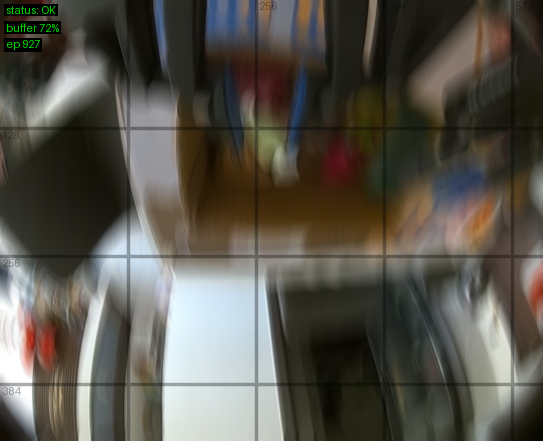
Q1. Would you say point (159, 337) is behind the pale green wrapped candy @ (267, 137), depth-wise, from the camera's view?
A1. Yep.

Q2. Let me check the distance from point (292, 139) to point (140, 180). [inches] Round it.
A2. 12 in.

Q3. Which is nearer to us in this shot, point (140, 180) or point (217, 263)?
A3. Point (140, 180).

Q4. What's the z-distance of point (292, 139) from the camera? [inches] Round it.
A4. 4 in.

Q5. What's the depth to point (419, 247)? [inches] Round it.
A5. 22 in.

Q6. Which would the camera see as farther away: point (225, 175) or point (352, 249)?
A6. Point (352, 249).

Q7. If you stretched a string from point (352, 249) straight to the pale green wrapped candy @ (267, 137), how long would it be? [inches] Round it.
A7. 17 in.

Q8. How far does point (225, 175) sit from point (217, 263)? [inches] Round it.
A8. 11 in.

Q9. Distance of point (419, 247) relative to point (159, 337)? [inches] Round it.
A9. 148 in.

